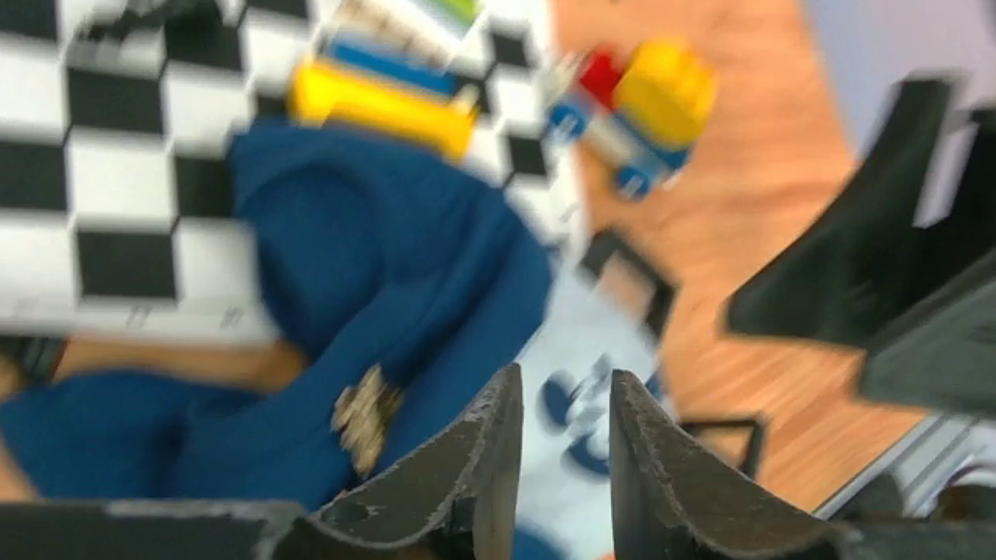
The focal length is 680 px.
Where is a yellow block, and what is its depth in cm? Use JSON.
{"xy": [667, 86], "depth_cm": 40.8}
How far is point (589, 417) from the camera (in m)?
0.334
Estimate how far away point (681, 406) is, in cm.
47.1
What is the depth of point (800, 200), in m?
0.634
